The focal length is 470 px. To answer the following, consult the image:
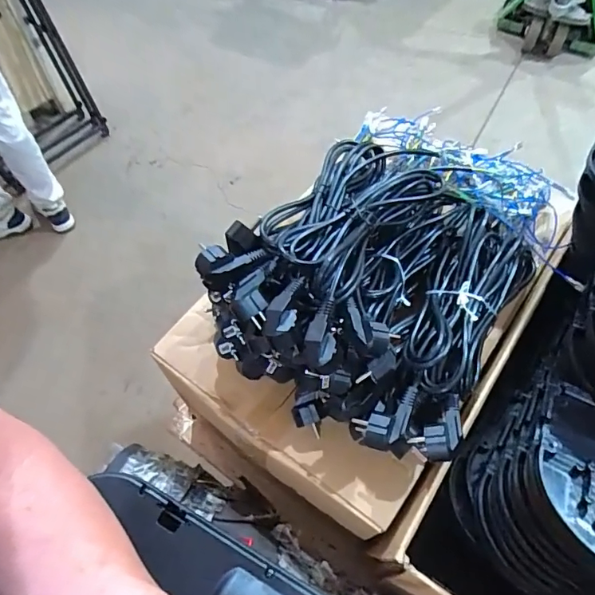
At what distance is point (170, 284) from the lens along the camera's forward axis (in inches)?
71.72

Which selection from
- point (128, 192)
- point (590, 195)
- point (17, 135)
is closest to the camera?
point (590, 195)

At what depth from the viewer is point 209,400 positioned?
1.803ft

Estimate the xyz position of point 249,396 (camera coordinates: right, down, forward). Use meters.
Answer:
(-0.059, 0.120, 0.567)

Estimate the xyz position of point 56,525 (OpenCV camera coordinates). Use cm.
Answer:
(-19.2, 18.1, 37.2)

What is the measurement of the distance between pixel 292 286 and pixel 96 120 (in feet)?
7.102

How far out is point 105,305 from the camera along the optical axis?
1.773 meters

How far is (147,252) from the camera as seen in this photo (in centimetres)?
188.2

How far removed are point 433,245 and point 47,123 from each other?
228.5 centimetres

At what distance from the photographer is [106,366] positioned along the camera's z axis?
163.2 centimetres

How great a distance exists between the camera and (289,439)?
1.732 feet

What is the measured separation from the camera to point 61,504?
0.382 m

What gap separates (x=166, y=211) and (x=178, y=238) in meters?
0.176

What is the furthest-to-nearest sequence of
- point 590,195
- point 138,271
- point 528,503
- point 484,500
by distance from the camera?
1. point 138,271
2. point 590,195
3. point 484,500
4. point 528,503

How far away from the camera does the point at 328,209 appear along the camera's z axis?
548 mm

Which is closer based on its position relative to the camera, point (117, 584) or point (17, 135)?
point (117, 584)

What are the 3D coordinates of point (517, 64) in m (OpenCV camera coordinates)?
(1.058, -1.123, 2.250)

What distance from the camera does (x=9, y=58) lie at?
2018 mm

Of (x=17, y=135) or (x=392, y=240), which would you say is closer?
(x=392, y=240)

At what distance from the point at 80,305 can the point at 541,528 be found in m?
1.706

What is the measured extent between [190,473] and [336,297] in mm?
312

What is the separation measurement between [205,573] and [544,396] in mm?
384
